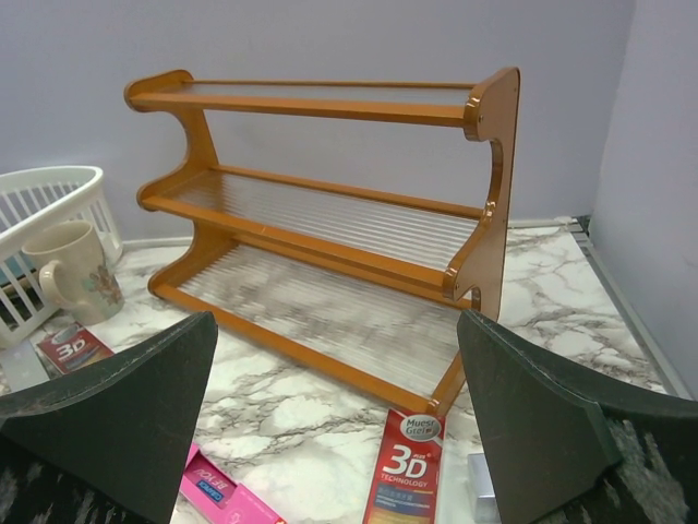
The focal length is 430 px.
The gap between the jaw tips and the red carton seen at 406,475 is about 27 cm.
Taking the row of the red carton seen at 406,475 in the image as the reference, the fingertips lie above it.
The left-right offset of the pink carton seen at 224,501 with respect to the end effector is 11 cm left.
